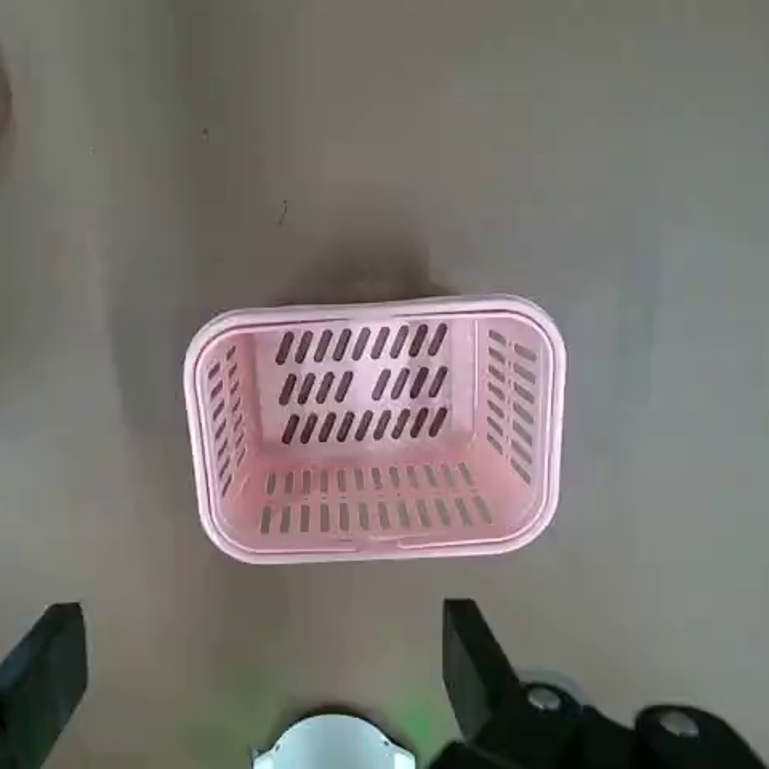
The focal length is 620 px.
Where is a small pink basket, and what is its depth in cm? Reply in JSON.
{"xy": [362, 431], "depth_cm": 61.6}
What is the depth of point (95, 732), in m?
0.729
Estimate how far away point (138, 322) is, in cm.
59.3
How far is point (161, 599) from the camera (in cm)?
67.6
